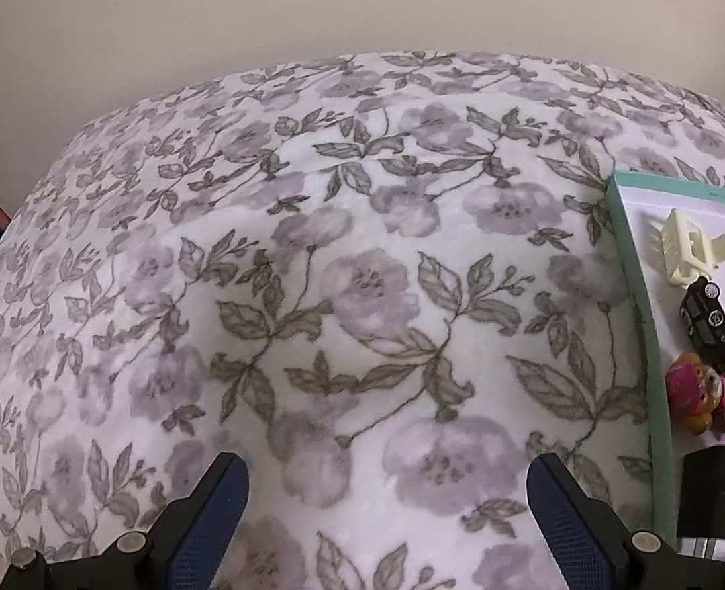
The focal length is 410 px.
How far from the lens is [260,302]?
30.1 centimetres

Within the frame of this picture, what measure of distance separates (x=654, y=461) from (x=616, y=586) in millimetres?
177

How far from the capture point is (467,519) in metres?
0.194

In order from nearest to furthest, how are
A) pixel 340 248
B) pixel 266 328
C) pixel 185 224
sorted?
pixel 266 328
pixel 340 248
pixel 185 224

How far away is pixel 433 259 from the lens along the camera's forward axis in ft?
0.954

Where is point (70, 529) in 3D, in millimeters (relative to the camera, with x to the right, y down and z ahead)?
(-239, 175, 228)

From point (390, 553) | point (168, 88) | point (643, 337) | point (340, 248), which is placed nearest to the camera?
point (390, 553)

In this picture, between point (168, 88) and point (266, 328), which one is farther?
point (168, 88)

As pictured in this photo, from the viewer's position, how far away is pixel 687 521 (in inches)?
5.66

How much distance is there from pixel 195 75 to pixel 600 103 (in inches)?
23.48

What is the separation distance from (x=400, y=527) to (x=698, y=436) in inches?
7.61

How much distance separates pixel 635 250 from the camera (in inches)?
8.88

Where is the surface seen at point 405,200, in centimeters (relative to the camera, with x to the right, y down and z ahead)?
(3.4, -7.7, 32.7)

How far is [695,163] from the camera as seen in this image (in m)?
0.300

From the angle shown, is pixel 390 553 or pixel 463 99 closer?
pixel 390 553

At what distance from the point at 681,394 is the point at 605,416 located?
0.050 metres

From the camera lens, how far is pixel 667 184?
0.260m

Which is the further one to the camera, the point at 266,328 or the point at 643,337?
the point at 266,328

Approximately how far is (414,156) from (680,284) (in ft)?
0.792

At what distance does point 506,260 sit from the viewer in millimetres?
279

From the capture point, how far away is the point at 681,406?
0.557ft

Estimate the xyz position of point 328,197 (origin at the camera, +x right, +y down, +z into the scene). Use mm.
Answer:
(-29, -84, 347)
